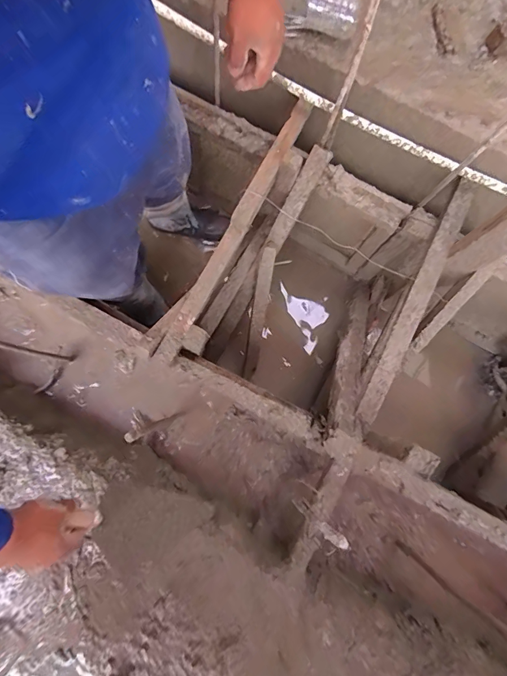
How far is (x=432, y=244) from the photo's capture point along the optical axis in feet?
2.96

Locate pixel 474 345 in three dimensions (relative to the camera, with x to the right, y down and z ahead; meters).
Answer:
(0.778, 0.024, 1.362)

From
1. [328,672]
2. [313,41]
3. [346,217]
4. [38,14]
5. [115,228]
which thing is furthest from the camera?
[346,217]

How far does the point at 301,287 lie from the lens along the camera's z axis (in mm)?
1389

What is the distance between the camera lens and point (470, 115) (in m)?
0.85

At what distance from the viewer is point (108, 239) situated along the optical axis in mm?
650

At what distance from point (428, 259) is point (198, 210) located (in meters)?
0.81

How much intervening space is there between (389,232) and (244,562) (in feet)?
2.75

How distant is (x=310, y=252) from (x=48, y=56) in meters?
1.17

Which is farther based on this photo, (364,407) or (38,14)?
(364,407)

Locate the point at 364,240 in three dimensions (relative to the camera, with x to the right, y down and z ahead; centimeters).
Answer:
(31.7, -27.9, 108.9)

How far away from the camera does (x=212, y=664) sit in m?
0.71

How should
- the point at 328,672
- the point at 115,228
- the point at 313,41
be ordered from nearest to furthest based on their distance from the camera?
the point at 115,228, the point at 328,672, the point at 313,41

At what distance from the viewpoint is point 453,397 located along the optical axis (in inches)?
53.40

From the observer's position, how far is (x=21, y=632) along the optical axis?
699 millimetres

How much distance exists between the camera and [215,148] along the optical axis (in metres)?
1.10

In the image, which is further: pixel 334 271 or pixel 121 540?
pixel 334 271

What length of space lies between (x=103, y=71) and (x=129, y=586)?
786mm

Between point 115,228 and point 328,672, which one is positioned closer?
point 115,228

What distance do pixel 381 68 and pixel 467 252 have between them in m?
0.45

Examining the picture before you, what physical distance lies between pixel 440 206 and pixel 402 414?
752mm

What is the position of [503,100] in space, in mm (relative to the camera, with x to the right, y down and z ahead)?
(582, -553, 875)

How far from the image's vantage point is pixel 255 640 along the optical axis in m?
0.72
